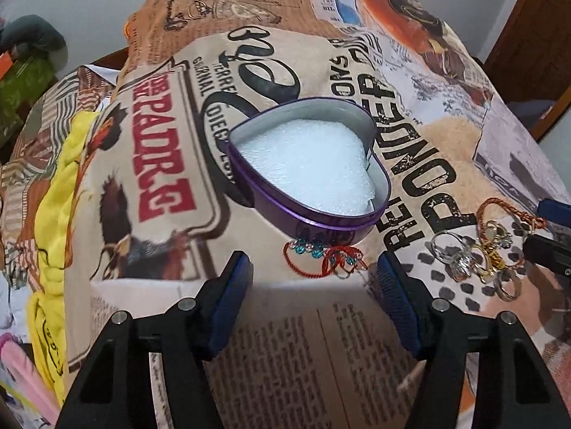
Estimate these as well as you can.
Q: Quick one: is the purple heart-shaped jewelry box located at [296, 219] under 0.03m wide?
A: no
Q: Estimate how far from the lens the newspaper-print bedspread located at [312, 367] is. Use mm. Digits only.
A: 101
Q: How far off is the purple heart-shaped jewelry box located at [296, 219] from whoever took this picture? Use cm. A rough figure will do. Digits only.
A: 13
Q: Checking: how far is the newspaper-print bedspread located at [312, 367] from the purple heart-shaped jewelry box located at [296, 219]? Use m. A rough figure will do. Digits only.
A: 0.08
